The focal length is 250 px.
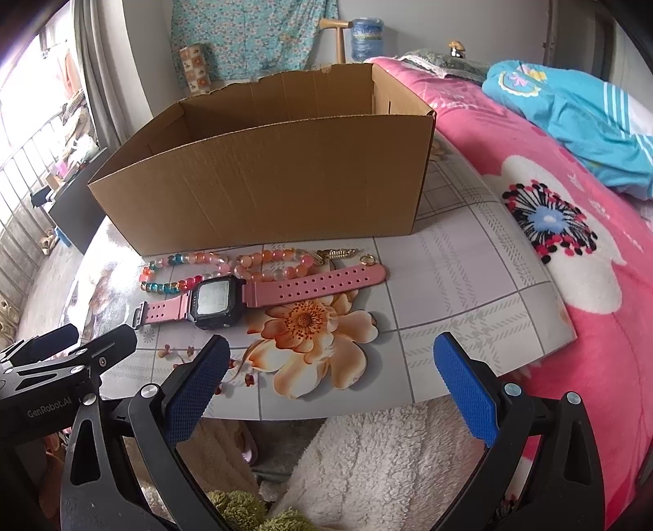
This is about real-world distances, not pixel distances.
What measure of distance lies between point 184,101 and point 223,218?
0.265m

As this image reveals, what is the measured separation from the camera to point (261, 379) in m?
0.155

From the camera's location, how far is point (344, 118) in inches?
5.01

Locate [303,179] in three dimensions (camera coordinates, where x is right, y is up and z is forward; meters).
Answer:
(-0.022, 0.062, 0.166)

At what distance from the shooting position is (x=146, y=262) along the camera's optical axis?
228 millimetres

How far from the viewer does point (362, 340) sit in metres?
0.168

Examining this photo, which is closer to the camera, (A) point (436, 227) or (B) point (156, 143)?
(A) point (436, 227)

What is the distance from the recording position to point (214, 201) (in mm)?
177

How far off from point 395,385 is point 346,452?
8.3 cm

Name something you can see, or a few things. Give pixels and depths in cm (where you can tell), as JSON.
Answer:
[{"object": "open cardboard box", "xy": [265, 184], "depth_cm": 16.8}, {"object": "pink bed", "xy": [592, 286]}, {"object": "pale pink bead bracelet", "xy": [278, 262]}, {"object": "blue garment", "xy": [571, 106]}, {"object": "multicoloured bead bracelet", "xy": [180, 272]}, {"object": "small gold ring", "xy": [367, 258]}]

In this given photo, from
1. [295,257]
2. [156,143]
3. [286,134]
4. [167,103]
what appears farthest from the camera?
[167,103]

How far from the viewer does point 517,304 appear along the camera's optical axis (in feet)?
0.500

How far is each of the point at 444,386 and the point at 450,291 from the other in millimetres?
72

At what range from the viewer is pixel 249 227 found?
8.06 inches

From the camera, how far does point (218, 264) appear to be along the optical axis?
21.3cm

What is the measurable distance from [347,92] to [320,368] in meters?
0.334

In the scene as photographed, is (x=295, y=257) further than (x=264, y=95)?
No

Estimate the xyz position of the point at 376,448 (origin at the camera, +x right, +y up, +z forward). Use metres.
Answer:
(0.032, -0.135, 0.152)
